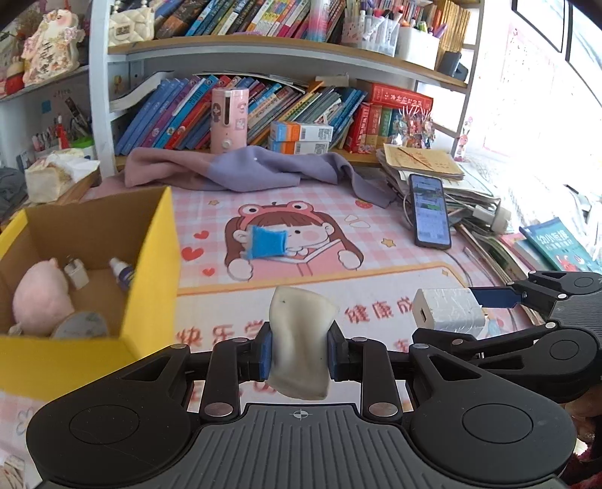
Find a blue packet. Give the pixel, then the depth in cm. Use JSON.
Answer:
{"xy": [269, 243], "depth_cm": 38.7}

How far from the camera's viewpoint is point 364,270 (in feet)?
1.321

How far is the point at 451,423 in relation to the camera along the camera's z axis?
5.0cm

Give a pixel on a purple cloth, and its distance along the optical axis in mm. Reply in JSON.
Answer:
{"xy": [241, 171], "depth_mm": 520}

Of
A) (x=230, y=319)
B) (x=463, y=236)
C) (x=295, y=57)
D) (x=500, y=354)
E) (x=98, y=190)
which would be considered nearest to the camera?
(x=500, y=354)

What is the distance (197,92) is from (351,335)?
0.615 metres

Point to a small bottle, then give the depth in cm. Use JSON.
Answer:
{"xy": [122, 273], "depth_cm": 28.9}

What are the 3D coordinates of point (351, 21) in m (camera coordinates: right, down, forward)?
(0.114, -0.548, 0.466)

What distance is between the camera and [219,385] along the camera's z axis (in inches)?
2.72

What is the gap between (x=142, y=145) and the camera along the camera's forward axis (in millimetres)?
580

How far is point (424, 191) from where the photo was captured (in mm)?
506

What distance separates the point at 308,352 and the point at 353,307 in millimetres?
226

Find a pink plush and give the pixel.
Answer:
[40,297]

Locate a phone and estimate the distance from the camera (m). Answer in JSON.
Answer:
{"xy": [429, 214], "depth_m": 0.487}

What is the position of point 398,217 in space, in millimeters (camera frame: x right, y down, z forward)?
(196, -87, 548)

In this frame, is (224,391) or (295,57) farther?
(295,57)

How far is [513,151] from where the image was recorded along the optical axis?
3.487 ft

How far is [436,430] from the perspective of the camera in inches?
1.94

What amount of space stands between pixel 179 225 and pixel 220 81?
37.7 cm

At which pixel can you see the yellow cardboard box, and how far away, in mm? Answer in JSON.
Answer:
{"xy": [151, 271], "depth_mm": 211}

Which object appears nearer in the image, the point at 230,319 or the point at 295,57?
the point at 230,319

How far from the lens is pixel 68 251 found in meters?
0.290

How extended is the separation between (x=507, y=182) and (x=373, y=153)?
2.187 ft
